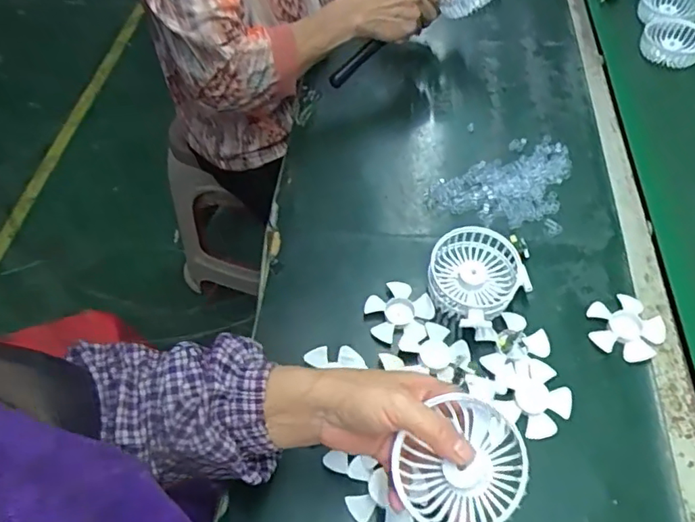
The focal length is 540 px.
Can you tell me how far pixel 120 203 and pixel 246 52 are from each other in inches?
51.00

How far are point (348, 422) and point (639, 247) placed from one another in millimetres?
428

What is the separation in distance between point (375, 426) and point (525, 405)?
0.664ft

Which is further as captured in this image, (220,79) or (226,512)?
(220,79)

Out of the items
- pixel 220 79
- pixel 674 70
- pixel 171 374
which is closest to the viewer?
pixel 171 374

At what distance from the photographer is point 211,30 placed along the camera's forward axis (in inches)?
26.15

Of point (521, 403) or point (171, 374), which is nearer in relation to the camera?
point (171, 374)

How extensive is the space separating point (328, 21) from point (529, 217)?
14.49 inches

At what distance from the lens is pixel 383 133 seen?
2.623 feet

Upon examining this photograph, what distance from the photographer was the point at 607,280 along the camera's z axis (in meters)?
0.59

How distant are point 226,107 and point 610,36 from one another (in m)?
0.64

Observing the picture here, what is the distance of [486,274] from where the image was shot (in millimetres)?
562

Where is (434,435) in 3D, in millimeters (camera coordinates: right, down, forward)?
(58, 117, 359)

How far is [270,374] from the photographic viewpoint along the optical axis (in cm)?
39.9

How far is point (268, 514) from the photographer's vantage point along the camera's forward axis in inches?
18.47

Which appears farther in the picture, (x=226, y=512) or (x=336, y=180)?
(x=336, y=180)

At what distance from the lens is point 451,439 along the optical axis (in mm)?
359

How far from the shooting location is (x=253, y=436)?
0.39 metres

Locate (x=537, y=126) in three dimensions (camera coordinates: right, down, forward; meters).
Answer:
(0.264, -0.186, 0.745)

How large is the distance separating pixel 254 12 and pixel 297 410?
58.1cm

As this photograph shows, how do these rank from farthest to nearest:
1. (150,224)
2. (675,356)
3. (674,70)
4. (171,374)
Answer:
(150,224), (674,70), (675,356), (171,374)

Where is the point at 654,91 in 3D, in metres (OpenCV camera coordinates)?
(0.455, -0.251, 0.796)

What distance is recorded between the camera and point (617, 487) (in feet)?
1.53
